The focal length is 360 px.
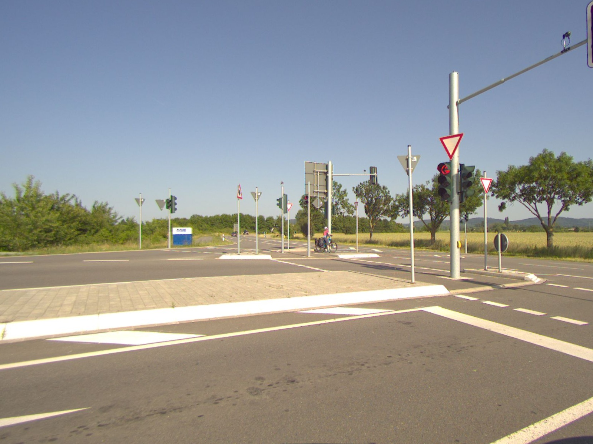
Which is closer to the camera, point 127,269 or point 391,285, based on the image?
point 391,285

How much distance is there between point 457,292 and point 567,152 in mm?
30655

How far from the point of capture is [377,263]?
48.0 ft

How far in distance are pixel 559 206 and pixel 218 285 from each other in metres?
35.8

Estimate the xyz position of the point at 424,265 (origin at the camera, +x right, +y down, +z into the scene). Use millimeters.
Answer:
(5096, 1645, 14190)

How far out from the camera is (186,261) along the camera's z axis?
13862mm

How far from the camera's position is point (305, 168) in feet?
81.7

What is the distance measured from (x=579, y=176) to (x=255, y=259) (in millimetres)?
29559

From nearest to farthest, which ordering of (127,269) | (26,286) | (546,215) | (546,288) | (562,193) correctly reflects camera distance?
(26,286), (546,288), (127,269), (562,193), (546,215)

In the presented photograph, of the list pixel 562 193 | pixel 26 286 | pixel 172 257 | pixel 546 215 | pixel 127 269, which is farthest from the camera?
pixel 546 215

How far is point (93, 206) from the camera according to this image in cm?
3686

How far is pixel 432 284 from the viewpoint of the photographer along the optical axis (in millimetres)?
8269

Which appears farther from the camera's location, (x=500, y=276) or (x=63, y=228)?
(x=63, y=228)

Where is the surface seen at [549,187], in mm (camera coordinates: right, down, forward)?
(25228, -3326, 34806)

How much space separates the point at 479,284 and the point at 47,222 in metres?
32.7

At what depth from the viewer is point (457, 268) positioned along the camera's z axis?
13.0m

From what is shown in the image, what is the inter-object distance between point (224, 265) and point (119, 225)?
3677cm

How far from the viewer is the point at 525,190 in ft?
121

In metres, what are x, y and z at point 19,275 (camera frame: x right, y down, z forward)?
(-6.88, 1.30, 9.58)

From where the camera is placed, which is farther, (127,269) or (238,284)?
(127,269)

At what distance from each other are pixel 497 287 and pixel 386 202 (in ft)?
156

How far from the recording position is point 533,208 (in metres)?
33.1

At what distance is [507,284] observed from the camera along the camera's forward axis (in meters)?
9.10
